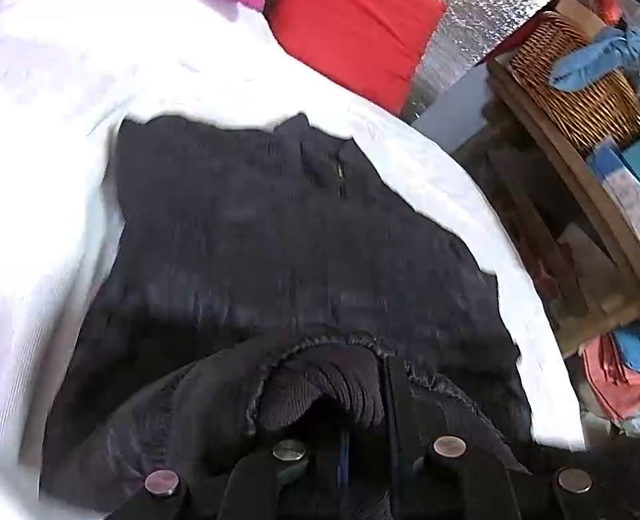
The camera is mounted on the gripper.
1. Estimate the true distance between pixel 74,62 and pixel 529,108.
About 1.014 metres
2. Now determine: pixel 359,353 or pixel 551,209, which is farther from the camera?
Pixel 551,209
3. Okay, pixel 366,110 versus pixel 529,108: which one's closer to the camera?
Pixel 366,110
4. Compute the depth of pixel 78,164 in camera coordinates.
About 0.304 metres
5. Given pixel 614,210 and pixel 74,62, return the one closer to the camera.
Pixel 74,62
